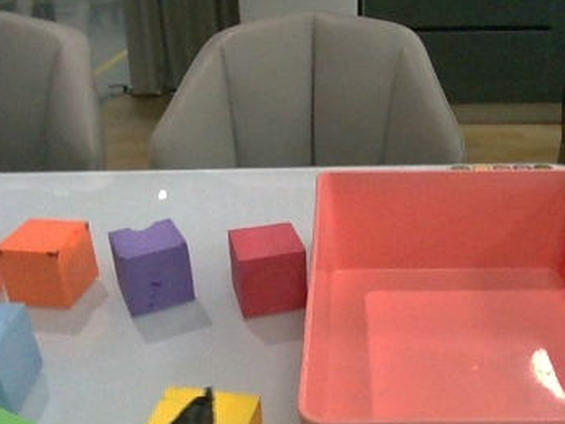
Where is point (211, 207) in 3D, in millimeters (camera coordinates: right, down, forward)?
(-85, -4, 785)

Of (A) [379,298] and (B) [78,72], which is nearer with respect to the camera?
(A) [379,298]

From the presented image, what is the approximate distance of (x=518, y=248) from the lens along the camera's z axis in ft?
2.02

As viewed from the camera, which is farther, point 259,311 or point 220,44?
point 220,44

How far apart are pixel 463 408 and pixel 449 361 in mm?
53

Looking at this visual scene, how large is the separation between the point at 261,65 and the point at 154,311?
0.57 meters

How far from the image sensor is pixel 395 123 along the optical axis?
1.03 m

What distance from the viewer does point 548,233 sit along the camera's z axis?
0.61 metres

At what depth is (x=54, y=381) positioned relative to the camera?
511 millimetres

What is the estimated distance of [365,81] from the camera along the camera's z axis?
1.04 metres

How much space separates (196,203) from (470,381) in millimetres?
429

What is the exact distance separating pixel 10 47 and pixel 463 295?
85.5 centimetres

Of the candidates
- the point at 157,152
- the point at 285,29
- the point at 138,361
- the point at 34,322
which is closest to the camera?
the point at 138,361

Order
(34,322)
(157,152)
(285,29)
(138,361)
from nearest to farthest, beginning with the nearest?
1. (138,361)
2. (34,322)
3. (157,152)
4. (285,29)

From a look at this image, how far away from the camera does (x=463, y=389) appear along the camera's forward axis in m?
0.47

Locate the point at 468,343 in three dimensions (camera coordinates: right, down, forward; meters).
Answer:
(0.155, 0.110, 0.523)

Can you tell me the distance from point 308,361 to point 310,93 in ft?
2.49

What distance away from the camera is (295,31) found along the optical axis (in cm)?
104.7

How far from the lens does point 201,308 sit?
59.5 cm

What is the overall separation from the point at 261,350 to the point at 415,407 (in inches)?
5.46

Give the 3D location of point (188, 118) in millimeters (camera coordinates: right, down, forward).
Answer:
(-139, -137, 985)

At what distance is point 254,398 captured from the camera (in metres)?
0.39

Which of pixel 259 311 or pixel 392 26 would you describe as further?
pixel 392 26
